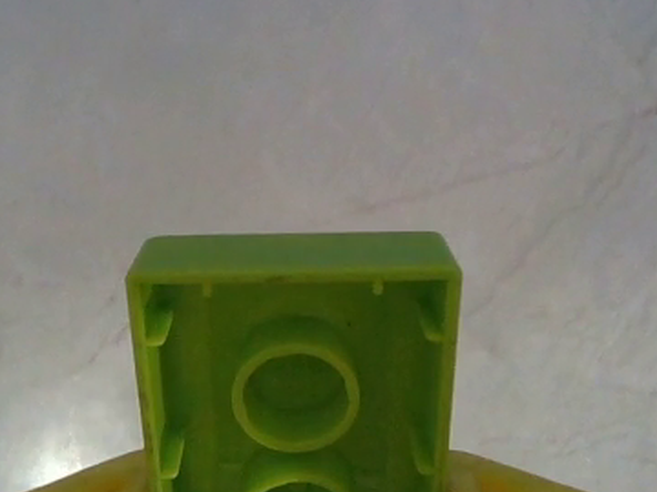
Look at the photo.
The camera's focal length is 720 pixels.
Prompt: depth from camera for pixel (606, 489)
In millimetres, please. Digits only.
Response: 253

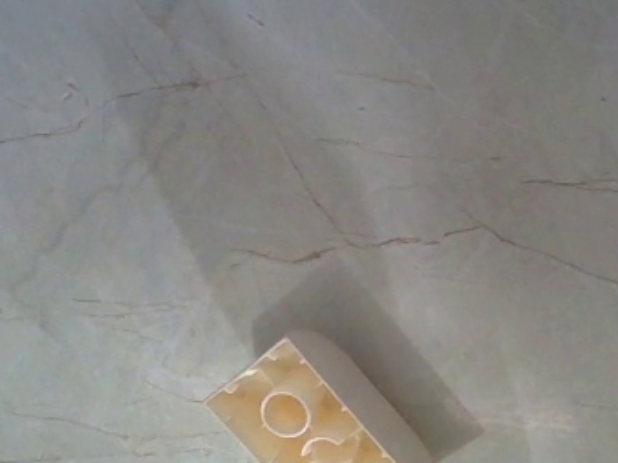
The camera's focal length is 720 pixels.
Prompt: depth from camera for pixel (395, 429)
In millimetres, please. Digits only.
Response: 189

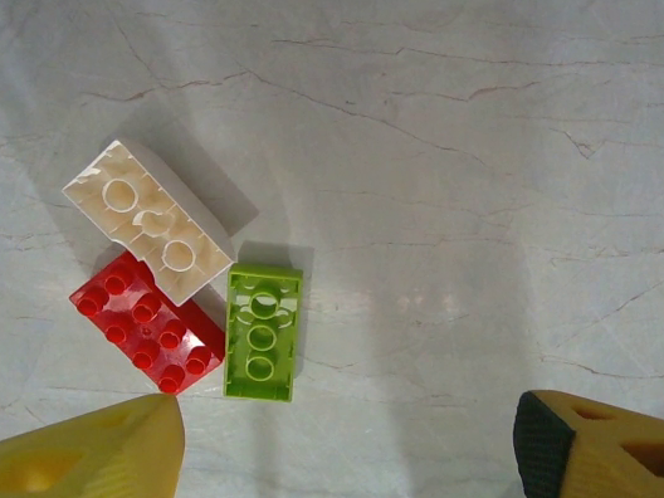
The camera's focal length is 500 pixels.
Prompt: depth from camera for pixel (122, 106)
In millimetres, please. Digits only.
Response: 201

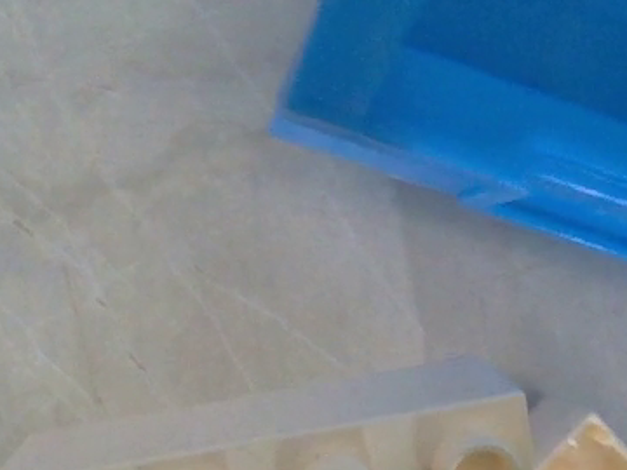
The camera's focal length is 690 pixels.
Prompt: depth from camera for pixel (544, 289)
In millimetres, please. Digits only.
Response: 166

